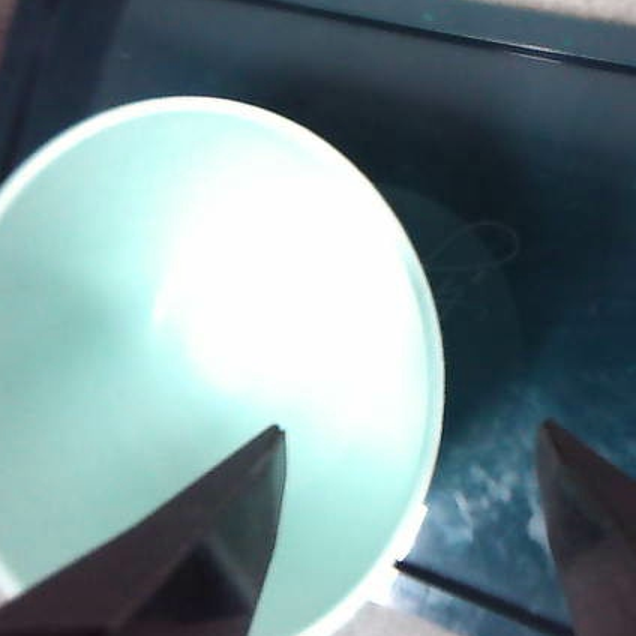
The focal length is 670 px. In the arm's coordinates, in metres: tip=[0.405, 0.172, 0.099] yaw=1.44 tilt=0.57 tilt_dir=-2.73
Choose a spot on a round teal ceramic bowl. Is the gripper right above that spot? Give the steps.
Round teal ceramic bowl: pixel (188, 278)
Going straight down, the gripper lands at: (426, 440)
Offset right in the picture ≈ -0.083 m
Offset up in the picture ≈ 0.039 m
Picture right, in the arm's axes = (cos(yaw), sin(yaw)) = (cos(1.44), sin(1.44)) = (0.130, 0.991)
Picture up, in the arm's axes = (-sin(yaw), cos(yaw)) = (-0.991, 0.130)
Move = offset right × picture right + offset up × picture up = -0.083 × (0.130, 0.991) + 0.039 × (-0.991, 0.130) = (-0.049, -0.077) m
Goal = tip + move = (0.405, 0.172) + (-0.049, -0.077) = (0.356, 0.095) m
Length of the move = √((-0.049)² + (-0.077)²) = 0.091 m
Lined up (within 0.02 m)? 0.091 ≥ 0.02, so no
